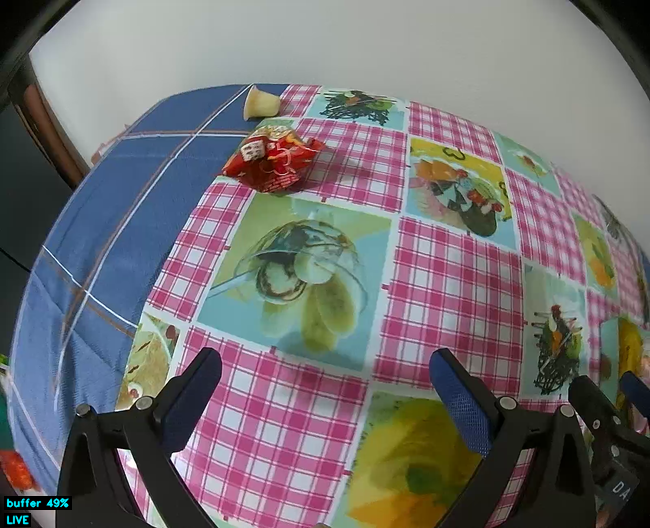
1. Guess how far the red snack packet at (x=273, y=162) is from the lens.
~6.6 inches
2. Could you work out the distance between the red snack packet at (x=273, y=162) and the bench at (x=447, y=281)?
~6.1 inches
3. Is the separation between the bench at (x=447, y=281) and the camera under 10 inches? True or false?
True
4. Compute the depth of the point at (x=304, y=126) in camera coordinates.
~9.4 inches
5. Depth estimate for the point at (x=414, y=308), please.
~6.3 inches
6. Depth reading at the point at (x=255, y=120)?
~9.8 inches
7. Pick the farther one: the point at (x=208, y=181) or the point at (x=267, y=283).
The point at (x=208, y=181)
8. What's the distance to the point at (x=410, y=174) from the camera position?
~8.1 inches
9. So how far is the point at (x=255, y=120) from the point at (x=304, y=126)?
~2.6 inches
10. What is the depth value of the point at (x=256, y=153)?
~6.2 inches
